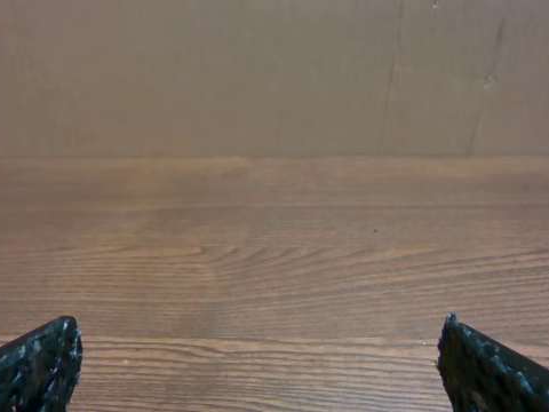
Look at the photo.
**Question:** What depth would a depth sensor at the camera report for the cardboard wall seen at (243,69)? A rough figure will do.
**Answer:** 55 centimetres

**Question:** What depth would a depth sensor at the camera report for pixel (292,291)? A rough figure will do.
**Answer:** 34 centimetres

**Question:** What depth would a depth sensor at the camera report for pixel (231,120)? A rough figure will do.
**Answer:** 59 centimetres

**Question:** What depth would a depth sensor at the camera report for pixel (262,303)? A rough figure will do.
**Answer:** 33 centimetres

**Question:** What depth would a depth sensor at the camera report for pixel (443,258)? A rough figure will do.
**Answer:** 38 centimetres

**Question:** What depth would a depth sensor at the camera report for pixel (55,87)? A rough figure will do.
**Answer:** 57 centimetres

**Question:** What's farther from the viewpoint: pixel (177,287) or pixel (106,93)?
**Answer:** pixel (106,93)

